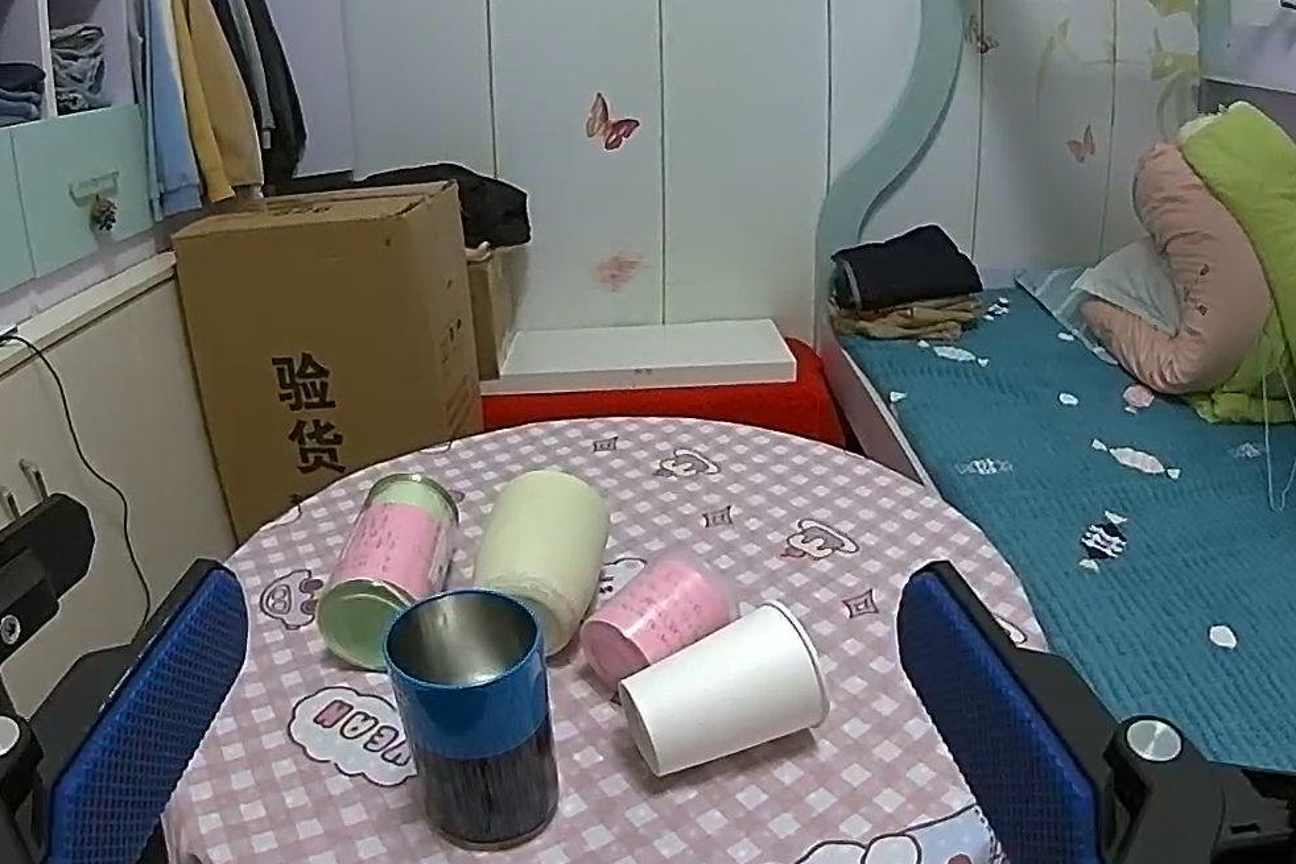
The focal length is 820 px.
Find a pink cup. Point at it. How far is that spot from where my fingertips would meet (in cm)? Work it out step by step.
Where the fingertips would meet: pixel (572, 566), depth ≈ 12.9 cm
Pink cup: pixel (673, 599), depth ≈ 42.2 cm
Ahead = object depth - fingertip depth = 42.2 - 12.9 = 29.3 cm
Right of the fingertips ≈ 5.7 cm
Down from the fingertips ≈ 10.2 cm
Distance = √(ahead² + right² + down²) = √(29.3² + 5.7² + 10.2²) = 31.5 cm
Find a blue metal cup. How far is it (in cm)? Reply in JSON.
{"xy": [461, 652], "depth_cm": 32.4}
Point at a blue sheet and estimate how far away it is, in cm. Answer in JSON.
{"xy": [1121, 462], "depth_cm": 108.7}
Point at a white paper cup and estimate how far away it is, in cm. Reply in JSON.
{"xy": [739, 689], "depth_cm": 35.4}
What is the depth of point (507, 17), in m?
1.79
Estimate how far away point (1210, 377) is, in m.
1.16
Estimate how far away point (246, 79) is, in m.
1.56
